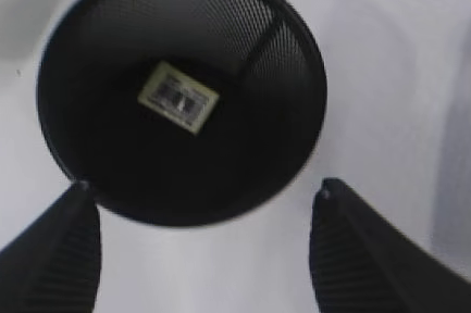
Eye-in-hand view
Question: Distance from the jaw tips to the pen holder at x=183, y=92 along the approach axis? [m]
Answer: Still 0.121 m.

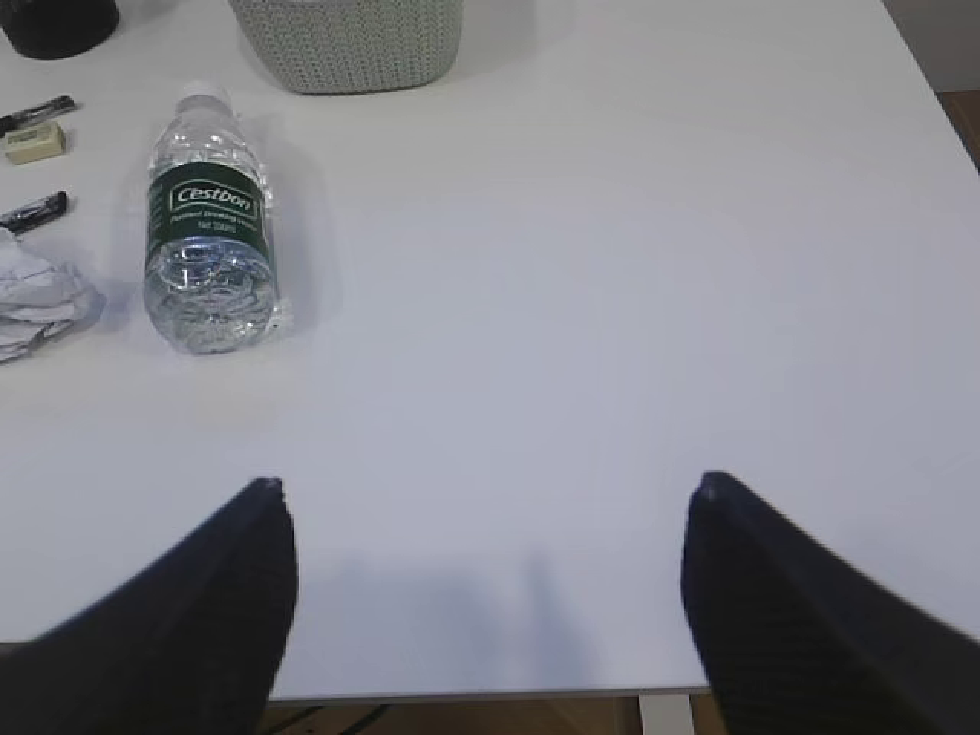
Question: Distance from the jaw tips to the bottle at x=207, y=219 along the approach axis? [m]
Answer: Still 0.263 m.

